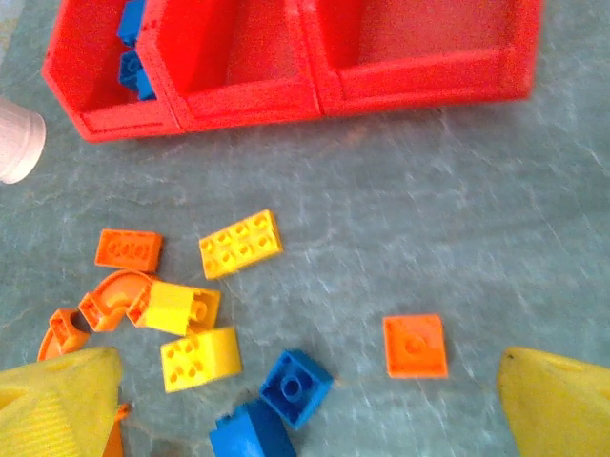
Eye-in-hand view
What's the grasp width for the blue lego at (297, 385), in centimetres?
3.4 centimetres
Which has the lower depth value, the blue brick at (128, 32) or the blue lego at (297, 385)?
the blue lego
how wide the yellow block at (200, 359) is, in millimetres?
32 millimetres
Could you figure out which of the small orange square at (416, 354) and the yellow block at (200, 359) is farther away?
the yellow block
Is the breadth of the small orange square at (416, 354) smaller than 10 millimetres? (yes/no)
no
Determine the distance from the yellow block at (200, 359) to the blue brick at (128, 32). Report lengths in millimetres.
305 millimetres
